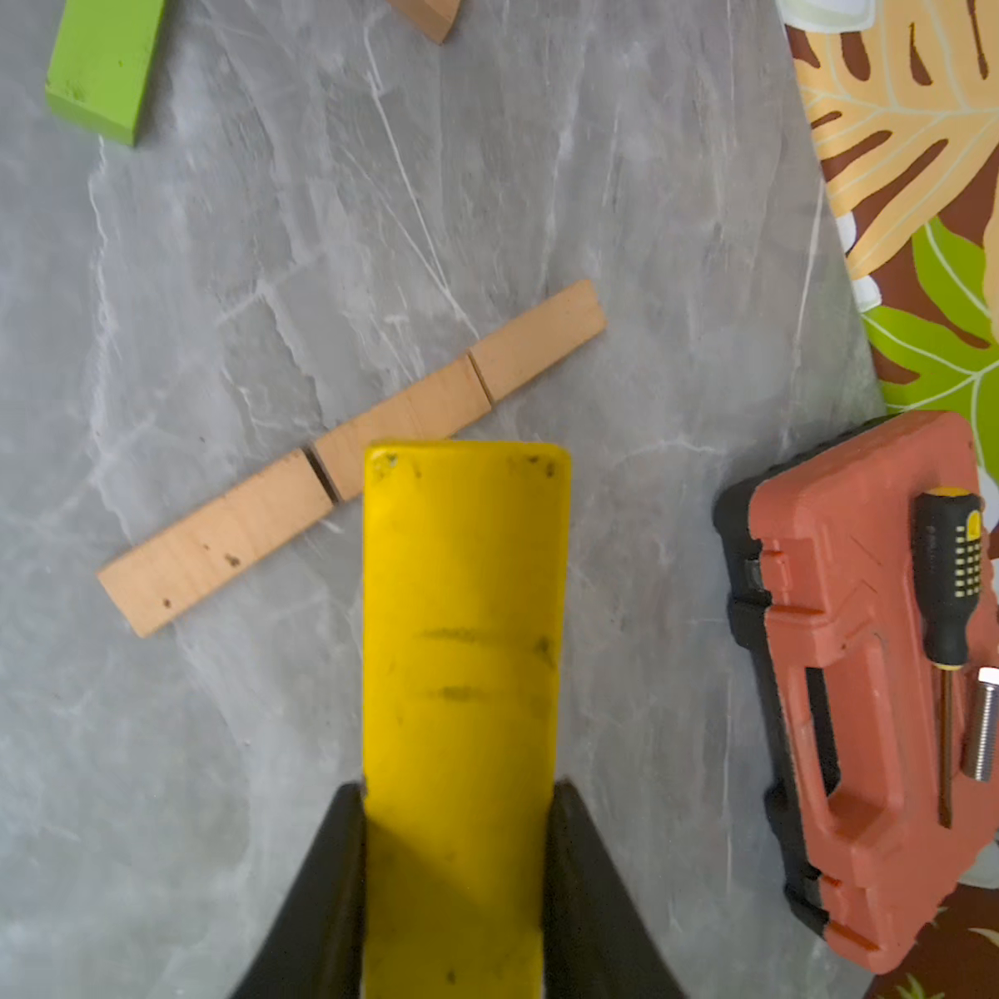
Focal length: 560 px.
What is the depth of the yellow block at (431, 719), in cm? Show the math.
True size ≈ 2.8 cm
Edge pixels: (363, 719), (556, 720)
Apparent size = √((556 - 363)² + (720 - 719)²) = 193 px
Distance = focal length · true size / apparent size = 560 · 2.8 / 193 = 8.1 cm
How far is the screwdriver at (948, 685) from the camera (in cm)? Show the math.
True size ≈ 19.3 cm
Edge pixels: (948, 488), (948, 827)
Apparent size = 827 - 488 = 339 px
Distance = focal length · true size / apparent size = 560 · 19.3 / 339 = 31.9 cm
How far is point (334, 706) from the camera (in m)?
0.225
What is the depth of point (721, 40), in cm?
32.9
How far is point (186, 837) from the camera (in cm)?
20.0
